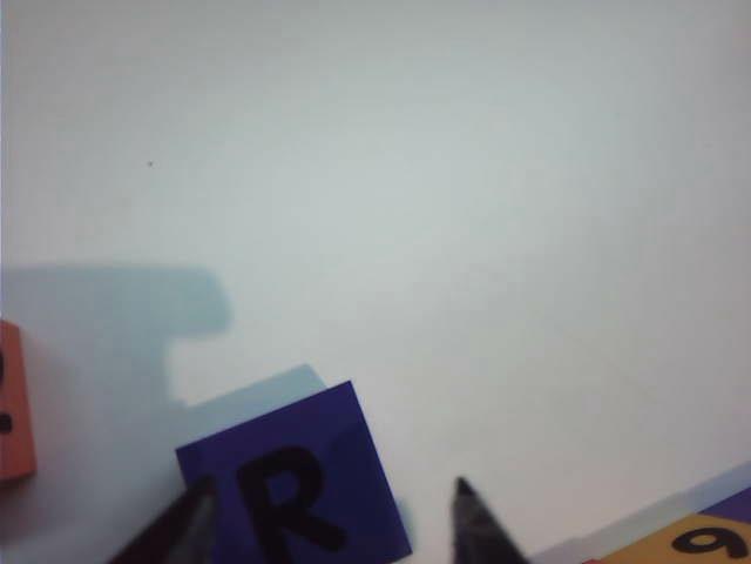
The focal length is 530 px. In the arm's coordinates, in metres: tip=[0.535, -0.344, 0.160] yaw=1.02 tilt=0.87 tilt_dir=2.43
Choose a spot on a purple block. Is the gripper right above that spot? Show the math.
Purple block: at (733, 508)
Going straight down, the gripper lands at: (312, 489)
Gap right in the image ≈ 0.174 m
Gap up in the image ≈ -0.006 m
Image right, in the arm's axes = (cos(yaw), sin(yaw)) = (cos(1.02), sin(1.02)) = (0.523, 0.852)
Image up, in the arm's axes = (-sin(yaw), cos(yaw)) = (-0.852, 0.523)
Move = gap right * image right + gap up * image up = 0.174 * (0.523, 0.852) + (-0.006) * (-0.852, 0.523) = (0.096, 0.145) m
Target = tip + move = (0.535, -0.344) + (0.096, 0.145) = (0.631, -0.199) m
Distance to move = sqrt(0.096^2 + 0.145^2) = 0.174 m
Lined up (within 0.02 m)? 0.174 >= 0.02, so no
